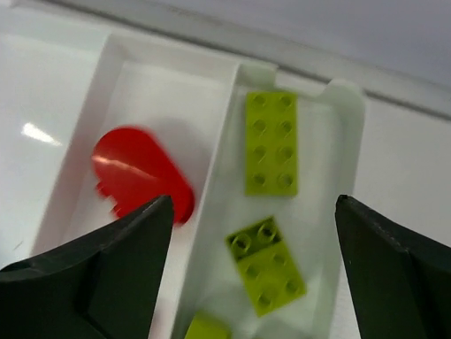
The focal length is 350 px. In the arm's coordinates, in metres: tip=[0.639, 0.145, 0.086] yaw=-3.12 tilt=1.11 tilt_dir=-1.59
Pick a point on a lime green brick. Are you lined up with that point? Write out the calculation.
Lime green brick: at (271, 175)
Spot straight below the gripper: (247, 216)
Offset right in the picture ≈ 0.013 m
Offset up in the picture ≈ 0.022 m
Picture right, in the arm's axes = (cos(yaw), sin(yaw)) = (cos(-3.12), sin(-3.12)) = (-1.000, -0.022)
Picture up, in the arm's axes = (-sin(yaw), cos(yaw)) = (0.022, -1.000)
Move = offset right × picture right + offset up × picture up = 0.013 × (-1.000, -0.022) + 0.022 × (0.022, -1.000) = (-0.013, -0.022) m
Target = tip + move = (0.639, 0.145) + (-0.013, -0.022) = (0.626, 0.123) m
Distance to move = √((-0.013)² + (-0.022)²) = 0.026 m
Lined up (within 0.02 m)? 0.026 ≥ 0.02, so no
